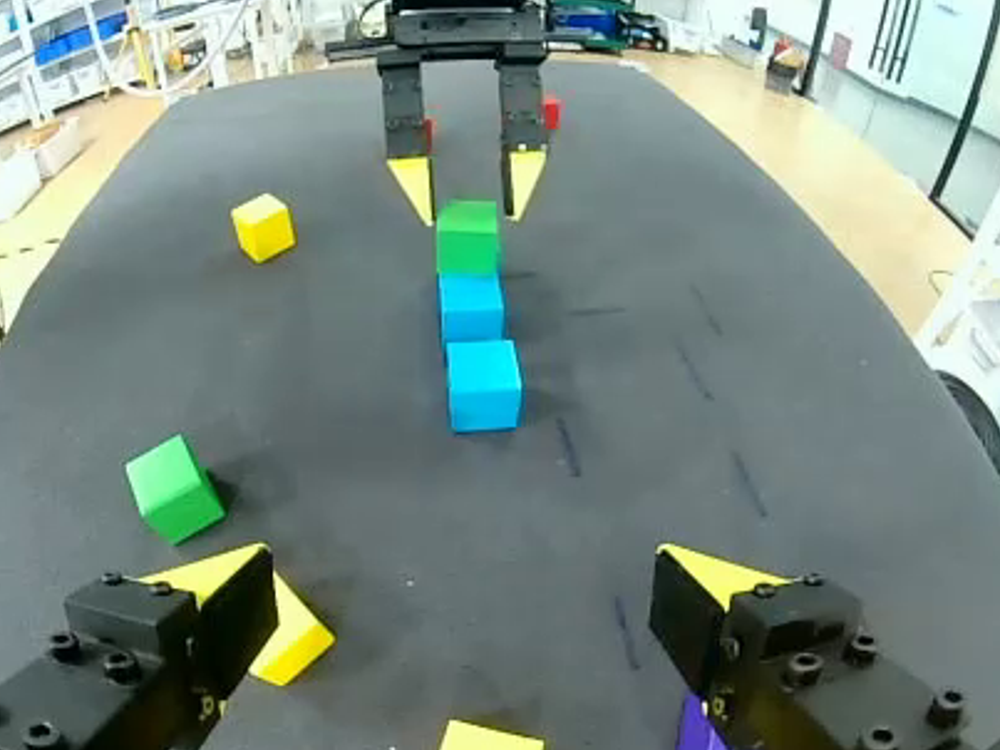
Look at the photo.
If this photo were rotated a quarter turn counterclockwise, would the blue cube at pixel 485,373 end up below or above the green cube at pixel 177,500? Answer: Above.
Along the camera's left-right direction, which way would the green cube at pixel 177,500 have to move to get closer to the blue cube at pixel 485,373: right or left? Answer: Right.
